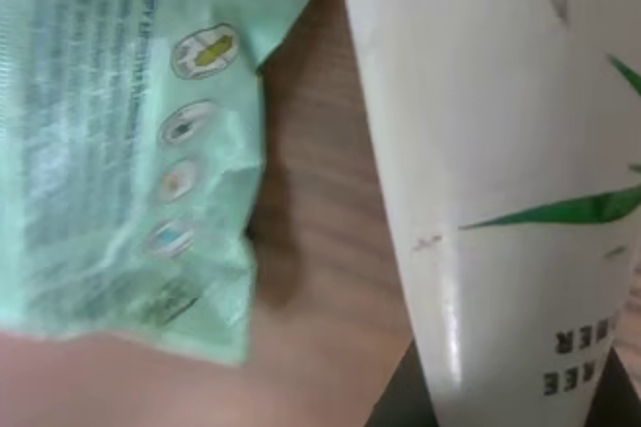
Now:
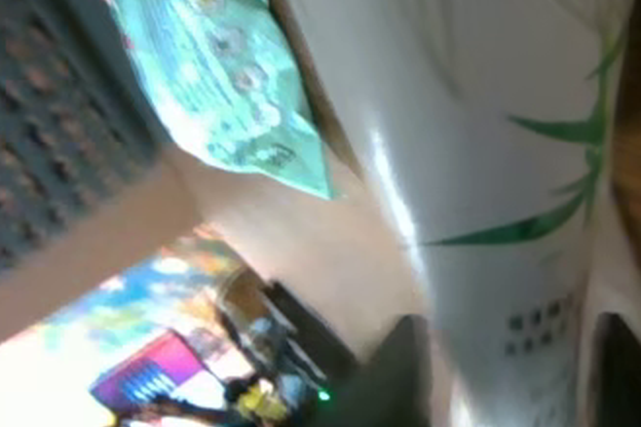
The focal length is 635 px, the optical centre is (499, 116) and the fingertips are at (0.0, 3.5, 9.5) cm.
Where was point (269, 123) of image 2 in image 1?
[167, 254]
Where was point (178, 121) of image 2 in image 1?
[2, 267]
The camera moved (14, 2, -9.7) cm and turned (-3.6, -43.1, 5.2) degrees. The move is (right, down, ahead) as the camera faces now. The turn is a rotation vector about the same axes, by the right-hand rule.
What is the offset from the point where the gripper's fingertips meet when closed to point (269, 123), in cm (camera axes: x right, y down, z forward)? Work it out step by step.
Same point in image 1: (167, 254)
Lens distortion: small
Corrected for the turn = (167, 254) rotated by (3.6, 43.1, -5.2) degrees = (686, 208)
Parallax in x = 686 - 269 = 417 px
Pixels from centre = 686 - 499 = 187 px
Depth = (focal length · move right - pixels from centre · move ahead) / parallax = (635 · 14 - 187 · (-9.7)) / 417 = (8890 - (-1813.9)) / 417 = 10703.9 / 417 = 25.7 cm
Right of the camera = (x - centre x) · depth / focal length = (269 - 499) · 25.7 / 635 = -9.3 cm
Down from the camera = (y - centre y) · depth / focal length = (123 - 116) · 25.7 / 635 = 0.3 cm
Offset = (right, down, depth) - fingertips = (-9.3, 0.3, 25.7) - (0.0, 3.5, 9.5) = (-9.3, -3.2, 16.2) cm
Between the fingers? no
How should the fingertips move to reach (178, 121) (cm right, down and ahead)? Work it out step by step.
Same point in image 1: (2, 267)
Lens distortion: small
Corrected for the turn = (2, 267) rotated by (3.6, 43.1, -5.2) degrees = (567, 213)
Parallax in x = 567 - 178 = 389 px
Pixels from centre = 567 - 499 = 68 px
Depth = (focal length · move right - pixels from centre · move ahead) / parallax = (635 · 14 - 68 · (-9.7)) / 389 = (8890 - (-659.6)) / 389 = 9549.6 / 389 = 24.5 cm
Right of the camera = (x - centre x) · depth / focal length = (178 - 499) · 24.5 / 635 = -12.4 cm
Down from the camera = (y - centre y) · depth / focal length = (121 - 116) · 24.5 / 635 = 0.2 cm
Offset = (right, down, depth) - fingertips = (-12.4, 0.2, 24.5) - (0.0, 3.5, 9.5) = (-12.4, -3.3, 15.0) cm
Between the fingers? no
